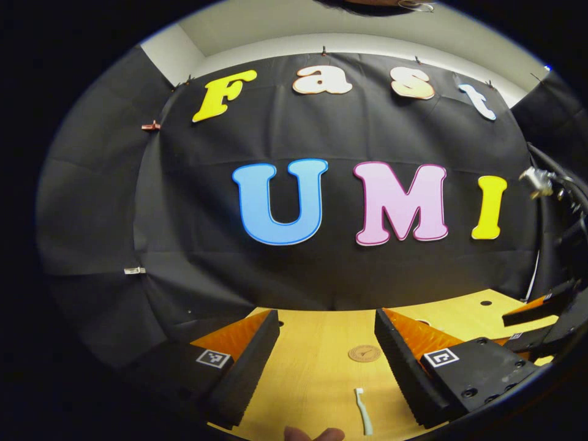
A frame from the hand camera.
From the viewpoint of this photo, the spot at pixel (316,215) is 63.7 cm away.
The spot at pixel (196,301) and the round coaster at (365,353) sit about 65.9 cm from each other.
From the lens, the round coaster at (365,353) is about 39.3 cm away.
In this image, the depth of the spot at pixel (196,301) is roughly 67.8 cm.
